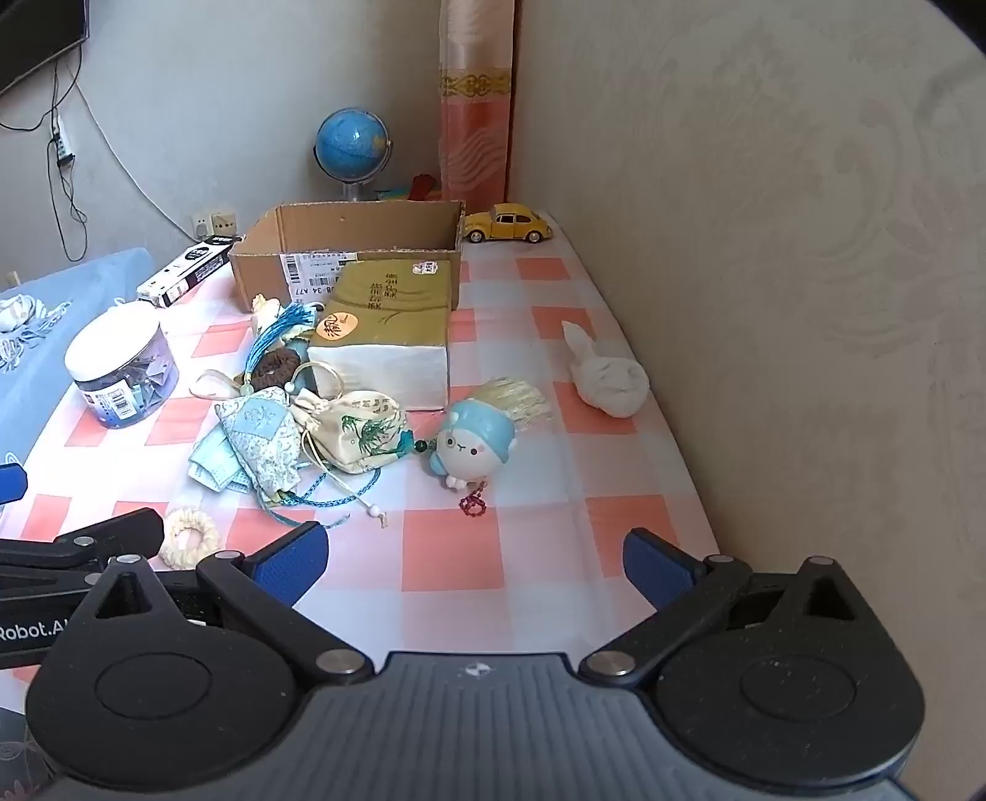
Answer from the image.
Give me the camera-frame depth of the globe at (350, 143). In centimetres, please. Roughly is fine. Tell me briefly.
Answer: The globe at (350, 143) is at a depth of 100 centimetres.
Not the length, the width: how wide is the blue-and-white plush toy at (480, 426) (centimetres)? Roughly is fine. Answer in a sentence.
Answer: The span of the blue-and-white plush toy at (480, 426) from edge to edge is 4 centimetres.
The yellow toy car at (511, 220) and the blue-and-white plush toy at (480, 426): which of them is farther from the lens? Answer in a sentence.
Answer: Depth comparison of the yellow toy car at (511, 220) and the blue-and-white plush toy at (480, 426): the farther is the yellow toy car.
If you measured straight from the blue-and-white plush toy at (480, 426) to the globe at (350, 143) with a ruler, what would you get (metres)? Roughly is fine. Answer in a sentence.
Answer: Taking depth into account, the blue-and-white plush toy at (480, 426) and the globe at (350, 143) are 1.08 metres apart.
